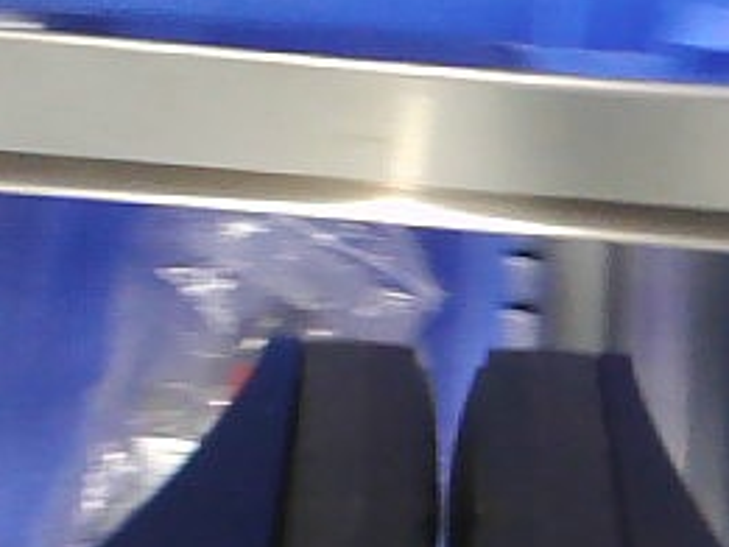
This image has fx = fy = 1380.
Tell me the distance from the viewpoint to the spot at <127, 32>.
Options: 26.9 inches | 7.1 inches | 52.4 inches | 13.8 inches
13.8 inches

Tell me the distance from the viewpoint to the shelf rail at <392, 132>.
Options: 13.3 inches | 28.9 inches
13.3 inches

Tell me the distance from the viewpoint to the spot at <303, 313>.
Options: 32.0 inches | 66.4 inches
32.0 inches

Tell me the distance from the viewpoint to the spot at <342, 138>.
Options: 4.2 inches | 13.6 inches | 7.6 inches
13.6 inches

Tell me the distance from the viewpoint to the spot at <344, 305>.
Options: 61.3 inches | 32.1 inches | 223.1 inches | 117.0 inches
32.1 inches

